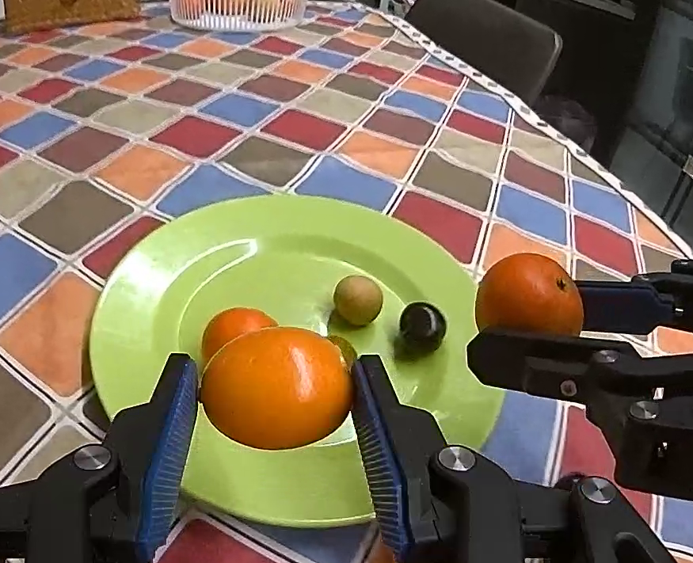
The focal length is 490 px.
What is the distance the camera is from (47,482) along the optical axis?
0.07 metres

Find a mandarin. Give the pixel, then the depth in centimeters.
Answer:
[275, 389], 10.5 centimeters

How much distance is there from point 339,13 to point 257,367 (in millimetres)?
941

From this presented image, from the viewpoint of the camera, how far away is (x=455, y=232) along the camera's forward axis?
367 millimetres

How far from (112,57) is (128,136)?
252 mm

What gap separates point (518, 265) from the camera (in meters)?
0.15

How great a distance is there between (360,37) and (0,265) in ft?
2.22

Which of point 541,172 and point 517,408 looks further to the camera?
point 541,172

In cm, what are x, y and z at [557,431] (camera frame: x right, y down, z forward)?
(12.0, 8.5, 24.8)

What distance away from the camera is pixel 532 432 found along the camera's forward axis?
24.6cm

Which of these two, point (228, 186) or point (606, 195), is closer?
point (228, 186)

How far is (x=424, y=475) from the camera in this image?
0.263 ft

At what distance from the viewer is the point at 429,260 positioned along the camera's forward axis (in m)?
0.31

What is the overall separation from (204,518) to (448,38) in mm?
803

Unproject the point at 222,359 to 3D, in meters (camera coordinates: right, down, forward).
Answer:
(-0.029, 0.018, 0.111)

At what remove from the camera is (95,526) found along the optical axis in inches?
2.46

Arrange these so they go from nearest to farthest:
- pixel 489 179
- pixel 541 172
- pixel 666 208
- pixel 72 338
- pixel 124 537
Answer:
pixel 124 537 → pixel 72 338 → pixel 489 179 → pixel 541 172 → pixel 666 208

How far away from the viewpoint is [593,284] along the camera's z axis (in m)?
0.16
